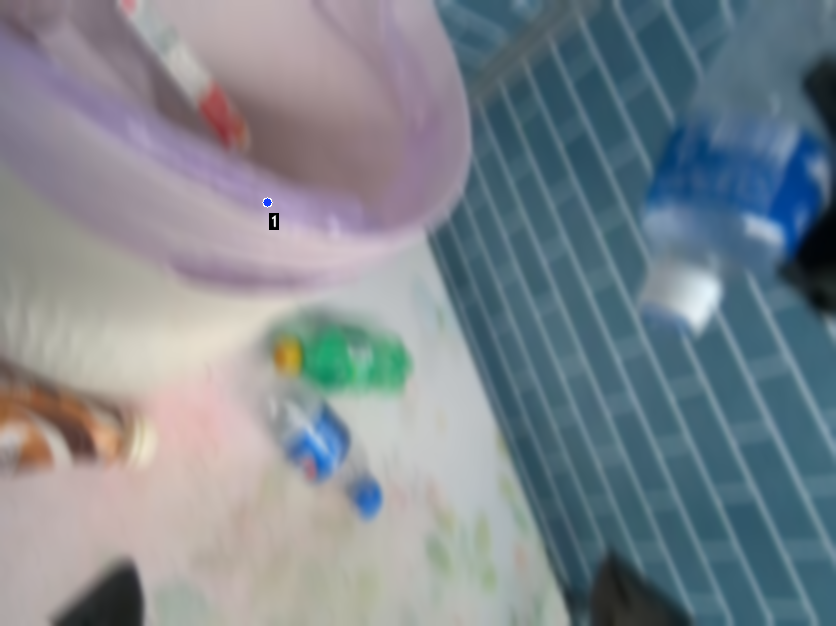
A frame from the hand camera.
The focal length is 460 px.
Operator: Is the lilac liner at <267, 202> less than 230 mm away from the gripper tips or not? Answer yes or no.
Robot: yes
